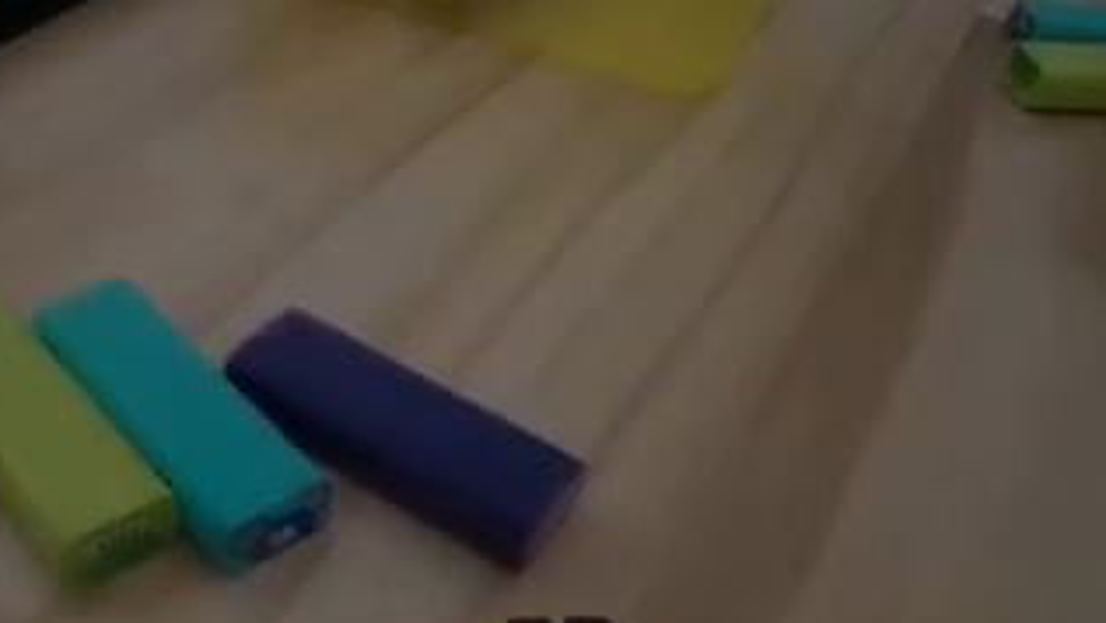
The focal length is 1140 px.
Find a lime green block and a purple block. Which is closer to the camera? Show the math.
Lime green block: at (89, 502), depth ≈ 20.8 cm
Purple block: at (386, 425), depth ≈ 22.9 cm
Depths: 20.8 < 22.9
Answer: lime green block
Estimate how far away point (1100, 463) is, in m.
0.263
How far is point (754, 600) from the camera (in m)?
0.226
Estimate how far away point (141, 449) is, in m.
0.221
